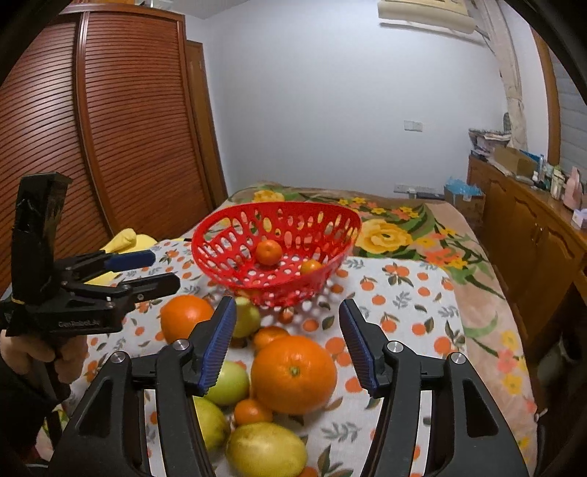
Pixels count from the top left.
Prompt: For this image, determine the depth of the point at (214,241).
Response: About 14.2 inches

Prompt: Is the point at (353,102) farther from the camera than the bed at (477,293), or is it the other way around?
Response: The point at (353,102)

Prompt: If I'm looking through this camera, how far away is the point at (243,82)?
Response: About 70.6 inches

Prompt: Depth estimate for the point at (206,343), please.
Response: About 3.0 inches

